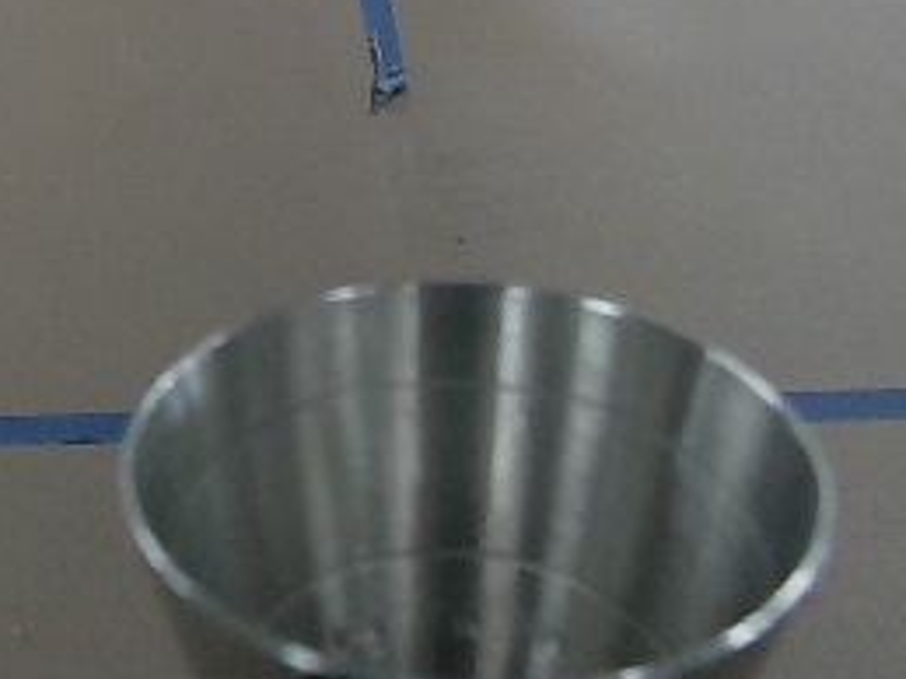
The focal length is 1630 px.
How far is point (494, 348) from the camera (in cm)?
15.1
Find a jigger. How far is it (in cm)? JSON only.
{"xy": [477, 544], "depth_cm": 15.2}
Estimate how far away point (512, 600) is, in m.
0.15
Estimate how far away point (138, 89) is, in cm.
47.1
